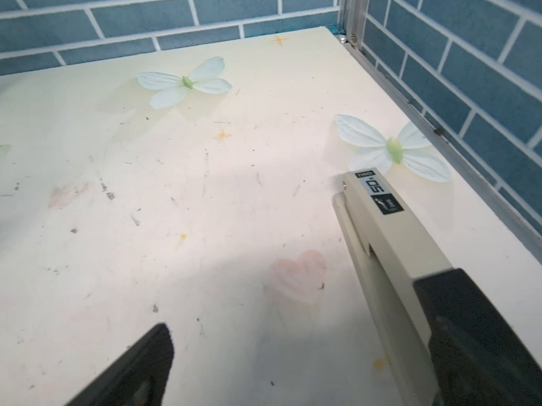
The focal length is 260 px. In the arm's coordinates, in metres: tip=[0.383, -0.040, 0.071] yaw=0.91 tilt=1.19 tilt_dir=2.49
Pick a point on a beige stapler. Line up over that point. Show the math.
Beige stapler: pixel (373, 231)
Where the gripper would land: (296, 365)
Error right in the image ≈ 0.044 m
Error up in the image ≈ 0.054 m
Image right, in the arm's axes = (cos(yaw), sin(yaw)) = (cos(0.91), sin(0.91)) = (0.614, 0.790)
Image up, in the arm's axes = (-sin(yaw), cos(yaw)) = (-0.790, 0.614)
Move = error right × image right + error up × image up = 0.044 × (0.614, 0.790) + 0.054 × (-0.790, 0.614) = (-0.016, 0.068) m
Target = tip + move = (0.383, -0.040) + (-0.016, 0.068) = (0.367, 0.028) m
Distance to move = √((-0.016)² + 0.068²) = 0.070 m
Lined up before moving (within 0.02 m)? 0.070 ≥ 0.02, so no
